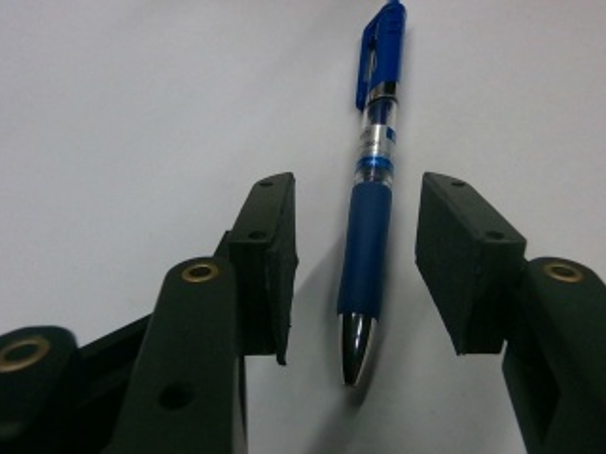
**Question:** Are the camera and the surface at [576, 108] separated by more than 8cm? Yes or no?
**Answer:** Yes

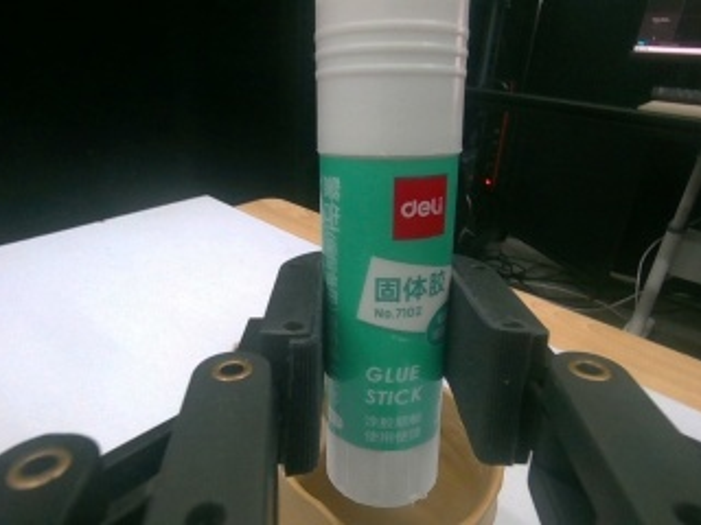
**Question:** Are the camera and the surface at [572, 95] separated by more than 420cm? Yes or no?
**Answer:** No

